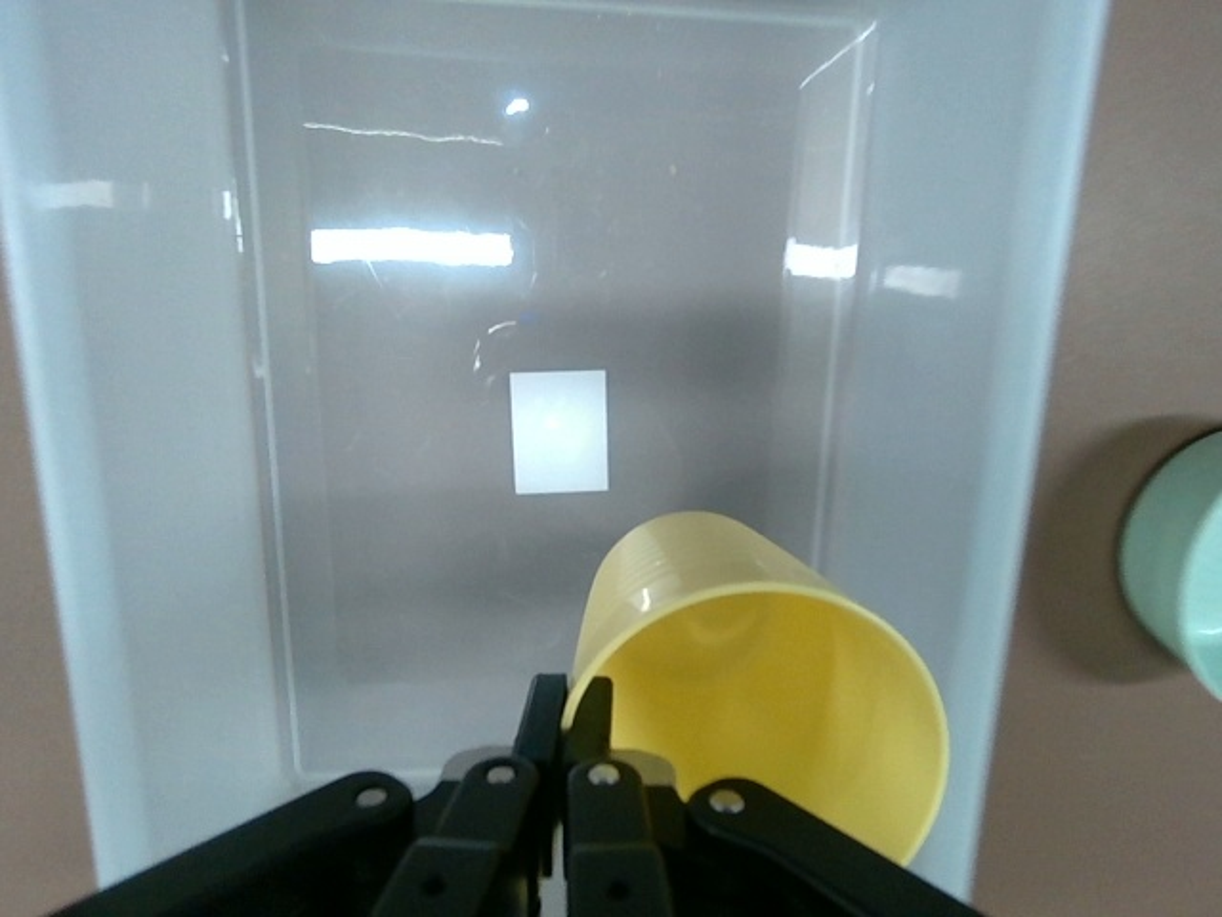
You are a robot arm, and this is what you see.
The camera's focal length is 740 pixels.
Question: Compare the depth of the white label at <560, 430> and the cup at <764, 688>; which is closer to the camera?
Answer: The cup.

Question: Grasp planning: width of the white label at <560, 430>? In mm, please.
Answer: 37 millimeters.

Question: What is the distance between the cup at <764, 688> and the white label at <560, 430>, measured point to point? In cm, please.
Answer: 11.9 centimeters.

